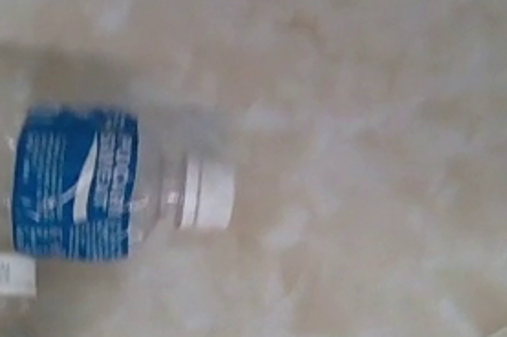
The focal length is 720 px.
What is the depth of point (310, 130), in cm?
36.0
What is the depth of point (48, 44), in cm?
36.0
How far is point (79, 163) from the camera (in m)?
0.280
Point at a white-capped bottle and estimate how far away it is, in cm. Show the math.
Position in the image: (57, 182)
Endpoints: (27, 253), (36, 105)
Size in pixels = sqrt((36 - 27)^2 + (253 - 105)^2) = 148 px
Real size ≈ 5.9 cm
Distance = focal length * real size / size in pixels = 720 * 5.9 / 148 = 28.7 cm
